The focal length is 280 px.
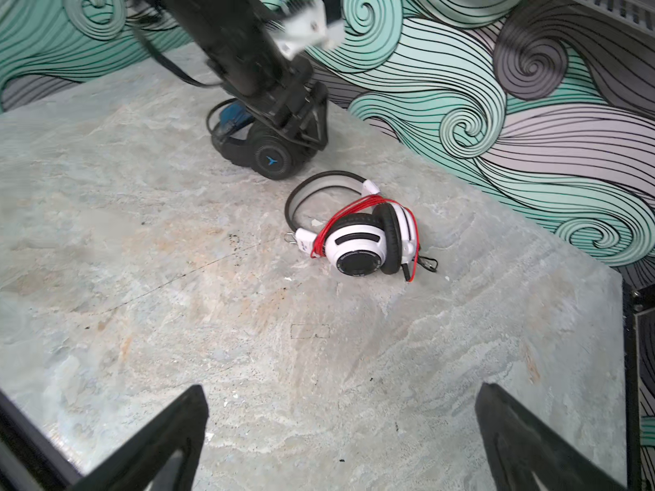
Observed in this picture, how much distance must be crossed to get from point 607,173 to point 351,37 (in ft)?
1.819

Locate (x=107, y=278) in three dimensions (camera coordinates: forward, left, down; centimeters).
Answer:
(40.0, 30.2, 4.2)

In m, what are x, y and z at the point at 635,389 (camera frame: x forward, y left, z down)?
(0.446, -0.525, 0.230)

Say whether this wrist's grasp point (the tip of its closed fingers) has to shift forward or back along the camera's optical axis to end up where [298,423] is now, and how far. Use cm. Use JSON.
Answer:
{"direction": "forward", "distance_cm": 24.8}

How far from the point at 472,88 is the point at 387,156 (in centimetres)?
20.0

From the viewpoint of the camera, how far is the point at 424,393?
378 mm

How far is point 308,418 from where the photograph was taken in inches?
13.61

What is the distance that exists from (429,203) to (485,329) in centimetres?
24.7

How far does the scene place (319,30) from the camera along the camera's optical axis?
285 millimetres

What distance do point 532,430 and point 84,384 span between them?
0.439m

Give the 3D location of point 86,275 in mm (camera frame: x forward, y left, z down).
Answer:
(398, 328, 39)

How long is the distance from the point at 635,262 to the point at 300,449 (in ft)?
2.312

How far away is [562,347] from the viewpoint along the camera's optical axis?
43.9cm

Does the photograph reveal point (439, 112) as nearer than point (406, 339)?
No

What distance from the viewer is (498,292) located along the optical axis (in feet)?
1.562

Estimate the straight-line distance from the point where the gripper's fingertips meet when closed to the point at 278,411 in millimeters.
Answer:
295

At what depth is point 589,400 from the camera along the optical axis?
1.320 feet

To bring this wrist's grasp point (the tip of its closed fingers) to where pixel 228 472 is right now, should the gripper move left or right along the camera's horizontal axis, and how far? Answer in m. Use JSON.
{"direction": "left", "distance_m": 0.112}

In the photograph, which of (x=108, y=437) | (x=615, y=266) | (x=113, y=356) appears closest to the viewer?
(x=108, y=437)

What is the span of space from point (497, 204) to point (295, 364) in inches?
20.56

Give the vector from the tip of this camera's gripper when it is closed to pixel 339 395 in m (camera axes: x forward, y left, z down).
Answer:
(0.268, -0.013, 0.133)

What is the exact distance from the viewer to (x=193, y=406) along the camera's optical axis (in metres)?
0.088

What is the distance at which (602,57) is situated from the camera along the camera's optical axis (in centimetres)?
38.8

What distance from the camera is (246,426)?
0.335 meters

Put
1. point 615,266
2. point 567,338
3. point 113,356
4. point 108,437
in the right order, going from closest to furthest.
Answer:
1. point 108,437
2. point 113,356
3. point 567,338
4. point 615,266

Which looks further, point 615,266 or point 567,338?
point 615,266
